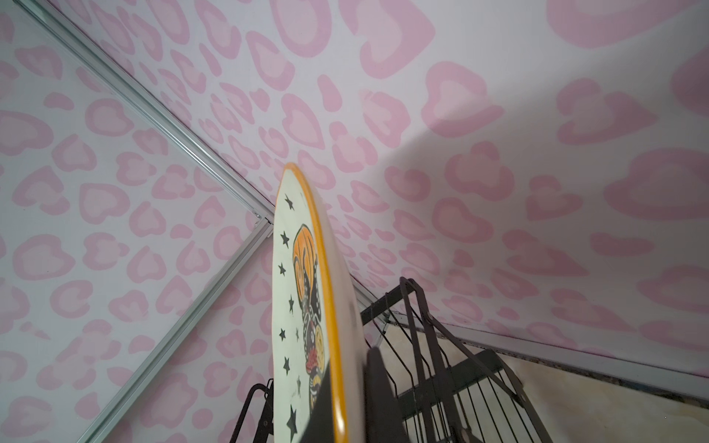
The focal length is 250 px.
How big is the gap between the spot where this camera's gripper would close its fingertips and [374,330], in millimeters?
644

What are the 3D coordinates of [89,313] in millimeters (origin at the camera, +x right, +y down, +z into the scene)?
(-459, 147, 432)

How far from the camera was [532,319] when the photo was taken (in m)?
0.357

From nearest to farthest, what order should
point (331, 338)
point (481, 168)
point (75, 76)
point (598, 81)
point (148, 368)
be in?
point (331, 338)
point (598, 81)
point (481, 168)
point (148, 368)
point (75, 76)

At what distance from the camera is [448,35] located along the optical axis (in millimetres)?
177

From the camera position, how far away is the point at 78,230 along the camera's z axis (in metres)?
0.440

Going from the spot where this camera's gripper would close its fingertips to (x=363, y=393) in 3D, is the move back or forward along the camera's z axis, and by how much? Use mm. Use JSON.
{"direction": "back", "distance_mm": 21}

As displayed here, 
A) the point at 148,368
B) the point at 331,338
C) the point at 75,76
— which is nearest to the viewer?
the point at 331,338

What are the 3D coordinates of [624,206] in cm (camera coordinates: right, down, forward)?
(21.0, -1.2, 19.0)

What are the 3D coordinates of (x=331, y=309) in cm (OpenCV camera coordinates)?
(-0.6, 2.5, 7.7)

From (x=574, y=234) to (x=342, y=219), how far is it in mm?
320

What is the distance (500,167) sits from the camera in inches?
8.80

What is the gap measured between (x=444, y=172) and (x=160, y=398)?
2.009 ft

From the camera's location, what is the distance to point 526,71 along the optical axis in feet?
0.546

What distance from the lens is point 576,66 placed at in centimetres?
15.2

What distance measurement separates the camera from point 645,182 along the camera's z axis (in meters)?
0.173

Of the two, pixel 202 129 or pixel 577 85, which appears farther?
pixel 202 129

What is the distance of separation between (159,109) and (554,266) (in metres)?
0.695

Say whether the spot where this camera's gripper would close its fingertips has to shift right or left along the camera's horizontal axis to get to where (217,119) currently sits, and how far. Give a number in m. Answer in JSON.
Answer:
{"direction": "left", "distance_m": 0.236}

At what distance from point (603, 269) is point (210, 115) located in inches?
22.83

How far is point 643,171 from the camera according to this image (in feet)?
0.554

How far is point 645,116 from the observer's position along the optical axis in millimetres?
150

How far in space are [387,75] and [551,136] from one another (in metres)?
0.138

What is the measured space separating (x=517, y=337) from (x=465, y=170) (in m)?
0.327

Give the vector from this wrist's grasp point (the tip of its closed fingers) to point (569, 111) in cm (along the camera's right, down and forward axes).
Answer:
(14.9, -12.2, 7.4)

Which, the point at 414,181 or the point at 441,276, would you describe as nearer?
the point at 414,181

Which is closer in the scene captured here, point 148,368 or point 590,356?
point 590,356
